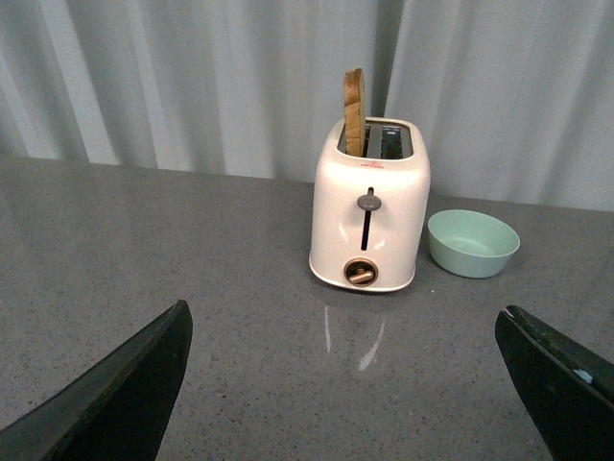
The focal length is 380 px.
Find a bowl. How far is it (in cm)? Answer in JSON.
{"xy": [472, 244], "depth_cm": 57.3}
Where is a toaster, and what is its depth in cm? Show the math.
Position in the image: (371, 196)
Endpoints: (314, 197), (425, 210)
Span in pixels = sqrt((425 - 314)**2 + (210 - 197)**2) = 112 px
True span ~ 12.1 cm
Distance = focal length * true span / span in pixels = 380 * 12.1 / 112 = 41.1 cm
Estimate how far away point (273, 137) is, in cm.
72.4
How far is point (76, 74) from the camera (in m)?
0.705
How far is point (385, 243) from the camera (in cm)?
41.3
